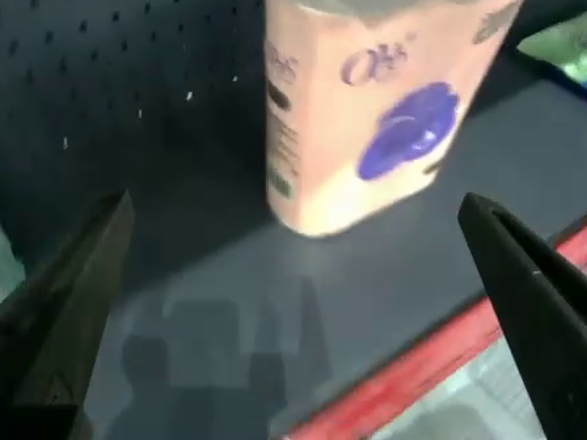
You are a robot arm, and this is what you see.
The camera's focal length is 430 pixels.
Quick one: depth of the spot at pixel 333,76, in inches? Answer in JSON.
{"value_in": 8.9}
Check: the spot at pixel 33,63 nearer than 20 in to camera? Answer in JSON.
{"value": true}
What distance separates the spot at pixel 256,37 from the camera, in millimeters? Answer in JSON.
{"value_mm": 411}
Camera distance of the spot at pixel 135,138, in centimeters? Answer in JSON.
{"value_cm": 40.3}
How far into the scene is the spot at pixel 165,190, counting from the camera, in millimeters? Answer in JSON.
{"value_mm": 373}
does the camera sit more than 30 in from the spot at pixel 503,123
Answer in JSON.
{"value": false}
